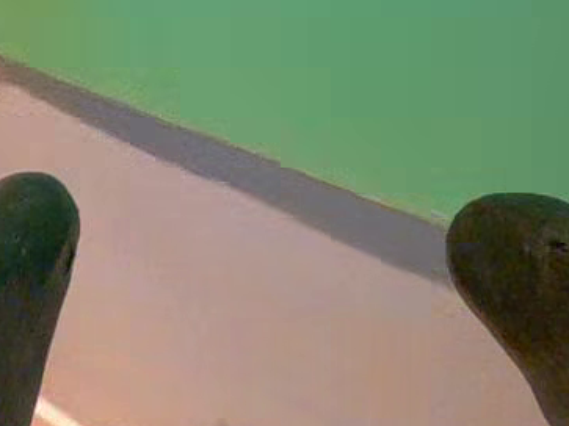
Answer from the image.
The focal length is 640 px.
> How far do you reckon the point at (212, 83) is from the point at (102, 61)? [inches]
Close to 2.8 inches.
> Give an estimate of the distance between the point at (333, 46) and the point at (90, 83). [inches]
It's about 6.1 inches.
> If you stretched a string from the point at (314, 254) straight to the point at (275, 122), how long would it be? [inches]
Best guess: 3.2 inches.
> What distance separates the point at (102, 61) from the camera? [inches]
I'd say 12.4 inches.
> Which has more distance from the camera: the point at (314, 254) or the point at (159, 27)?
I think the point at (314, 254).
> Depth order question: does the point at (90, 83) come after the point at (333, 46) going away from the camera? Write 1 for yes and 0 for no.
1
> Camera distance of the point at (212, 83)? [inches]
That's 11.1 inches.
